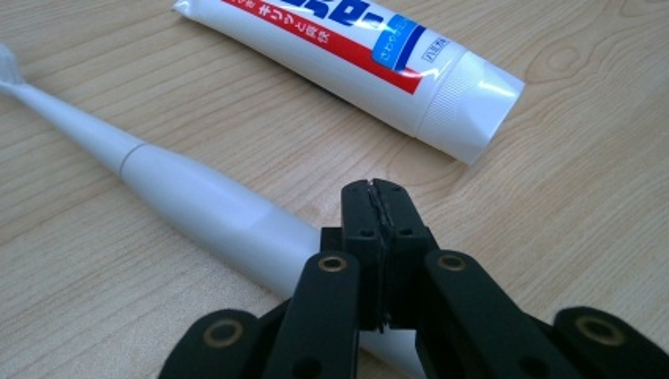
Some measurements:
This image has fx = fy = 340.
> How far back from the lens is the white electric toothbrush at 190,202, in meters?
Maybe 0.115 meters.
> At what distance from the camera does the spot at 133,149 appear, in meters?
0.124 meters or so.
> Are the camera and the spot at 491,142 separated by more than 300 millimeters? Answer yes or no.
No.
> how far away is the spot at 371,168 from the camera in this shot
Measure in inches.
Looks like 5.7 inches.
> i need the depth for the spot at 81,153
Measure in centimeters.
13.3 centimeters from the camera.
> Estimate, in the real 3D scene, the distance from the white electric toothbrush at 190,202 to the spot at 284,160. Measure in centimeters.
Roughly 4.2 centimeters.
